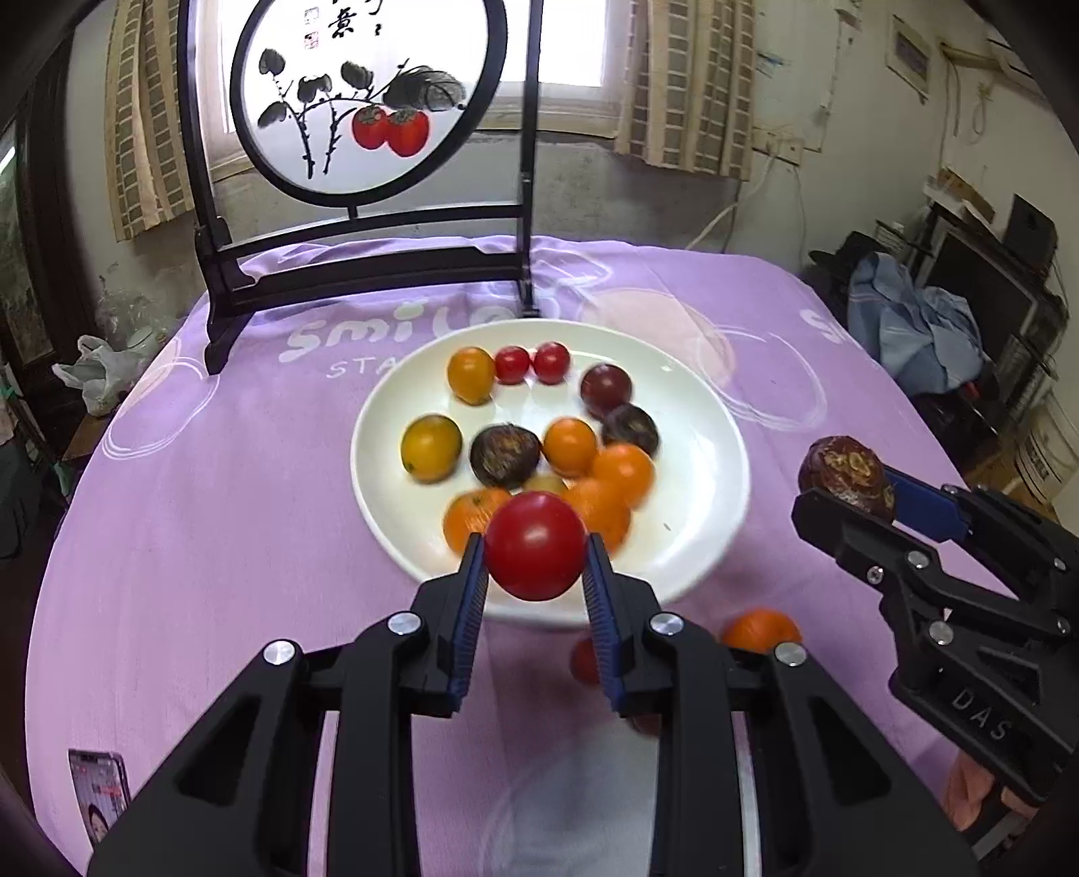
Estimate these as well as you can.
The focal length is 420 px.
Which side should I shove the lilac cloth at pixel <215, 534> from, right or left, so it slides out of the frame across the closer side edge?
=> Right
Someone ordered these by distance from the lens, farthest first: the dark purple-red round tomato at pixel <605, 385>, then the small glossy red tomato at pixel <533, 543>. Is that correct or wrong?
=> Correct
